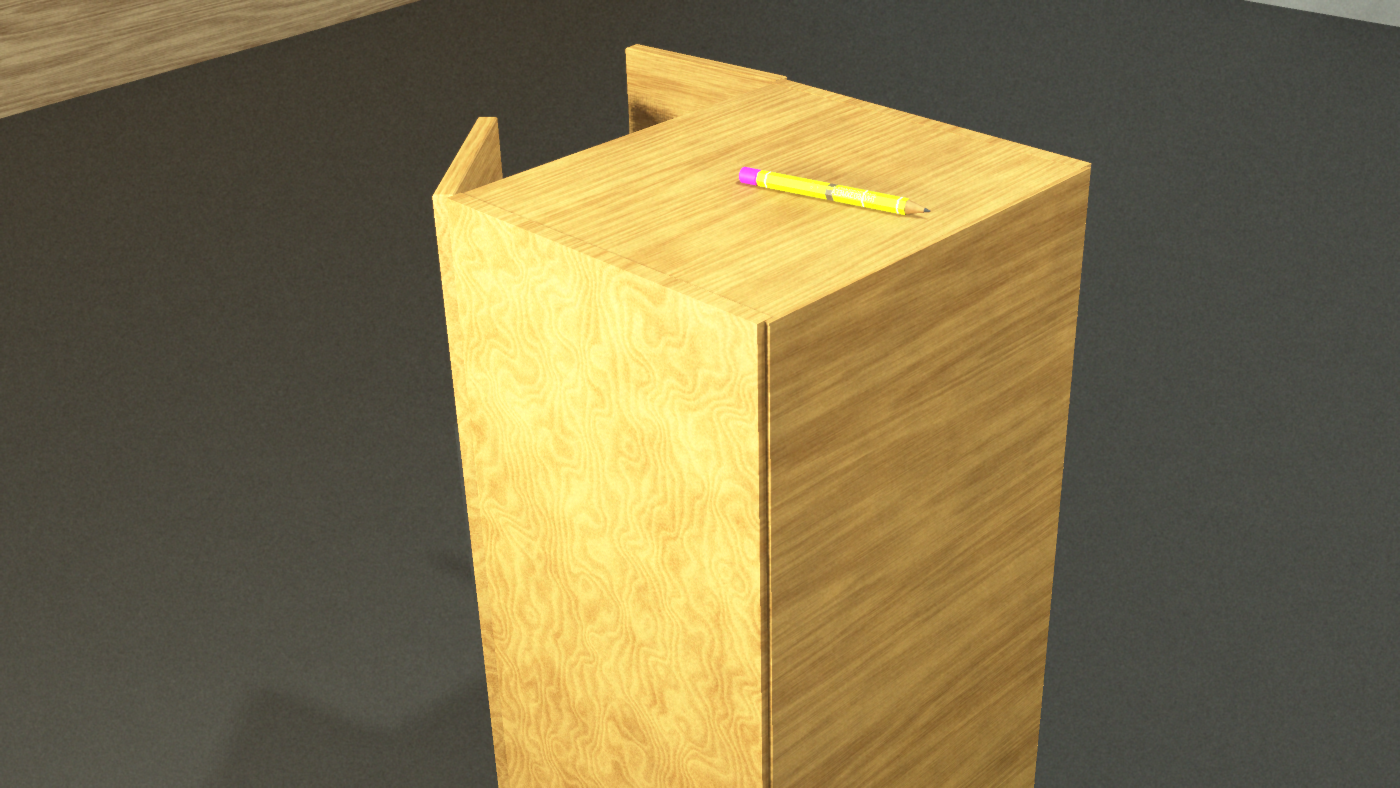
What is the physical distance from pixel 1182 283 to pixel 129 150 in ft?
6.223

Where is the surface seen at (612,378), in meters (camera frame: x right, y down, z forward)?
(-0.053, -0.009, 0.998)

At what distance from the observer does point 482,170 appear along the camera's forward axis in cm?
114.8

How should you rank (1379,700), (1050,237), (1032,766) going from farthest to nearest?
(1379,700)
(1032,766)
(1050,237)

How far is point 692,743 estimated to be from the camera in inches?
42.57

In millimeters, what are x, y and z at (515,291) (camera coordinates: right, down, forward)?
(-116, -65, 1039)

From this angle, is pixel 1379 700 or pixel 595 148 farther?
pixel 1379 700

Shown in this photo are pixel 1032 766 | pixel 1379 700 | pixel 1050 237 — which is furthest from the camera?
pixel 1379 700

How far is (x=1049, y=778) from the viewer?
1.512 metres

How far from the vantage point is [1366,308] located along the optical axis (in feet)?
7.686

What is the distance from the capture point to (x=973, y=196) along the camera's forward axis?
103.7cm

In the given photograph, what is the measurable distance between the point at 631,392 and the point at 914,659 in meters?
0.291

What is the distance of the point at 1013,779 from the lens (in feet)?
4.251

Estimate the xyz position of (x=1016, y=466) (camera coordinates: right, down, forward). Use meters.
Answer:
(0.217, 0.050, 1.134)

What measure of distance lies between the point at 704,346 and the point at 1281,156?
2228 millimetres

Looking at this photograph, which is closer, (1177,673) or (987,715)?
(987,715)

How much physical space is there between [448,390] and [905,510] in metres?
1.245

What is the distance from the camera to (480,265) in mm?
1057

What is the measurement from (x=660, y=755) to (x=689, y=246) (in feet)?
1.178

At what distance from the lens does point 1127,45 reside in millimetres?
3458

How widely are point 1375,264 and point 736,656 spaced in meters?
1.800

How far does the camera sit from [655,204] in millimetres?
1039

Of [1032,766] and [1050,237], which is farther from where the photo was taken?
[1032,766]
